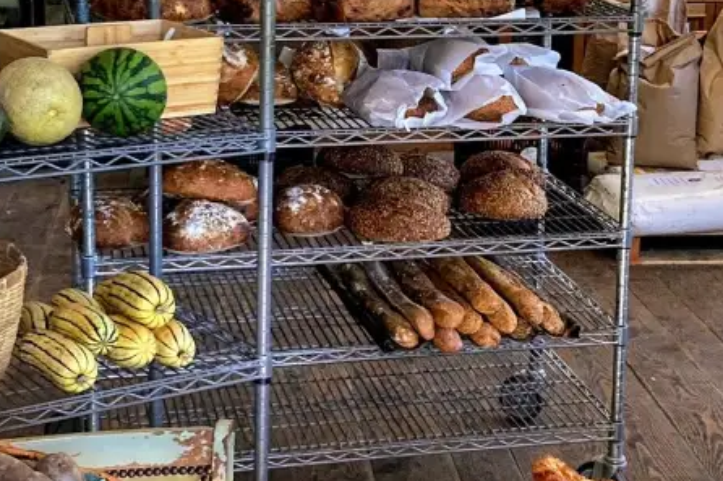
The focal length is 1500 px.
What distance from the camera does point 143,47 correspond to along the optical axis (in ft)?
9.60

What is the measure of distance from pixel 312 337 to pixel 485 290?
0.45 meters

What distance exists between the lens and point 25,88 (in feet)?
8.96

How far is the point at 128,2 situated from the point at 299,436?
1292 mm

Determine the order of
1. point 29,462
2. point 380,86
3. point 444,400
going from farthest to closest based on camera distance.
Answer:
point 444,400 > point 380,86 > point 29,462

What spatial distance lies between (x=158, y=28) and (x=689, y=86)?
3.01 m

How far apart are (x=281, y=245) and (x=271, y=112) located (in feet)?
2.02

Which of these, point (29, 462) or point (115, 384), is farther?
point (115, 384)

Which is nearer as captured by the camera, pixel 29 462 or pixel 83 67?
pixel 29 462

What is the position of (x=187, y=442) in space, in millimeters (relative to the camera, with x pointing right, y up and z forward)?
(-328, -382, 2862)

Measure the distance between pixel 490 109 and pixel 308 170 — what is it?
1.78ft

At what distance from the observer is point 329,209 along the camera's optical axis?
11.8 feet

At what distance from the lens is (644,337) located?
4.91 metres

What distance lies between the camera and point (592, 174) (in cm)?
594

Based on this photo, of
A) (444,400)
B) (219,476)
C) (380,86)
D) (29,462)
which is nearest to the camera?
(29,462)

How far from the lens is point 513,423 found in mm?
4101

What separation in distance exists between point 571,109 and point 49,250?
2.87 metres

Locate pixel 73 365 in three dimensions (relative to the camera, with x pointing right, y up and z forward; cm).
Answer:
(-56, -24, 296)

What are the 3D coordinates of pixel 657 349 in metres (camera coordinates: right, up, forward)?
(0.95, -0.35, 4.81)

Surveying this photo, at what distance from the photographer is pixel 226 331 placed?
3448mm

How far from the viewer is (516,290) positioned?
372 cm

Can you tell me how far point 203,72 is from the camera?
3015 mm

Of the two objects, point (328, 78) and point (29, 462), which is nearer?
point (29, 462)
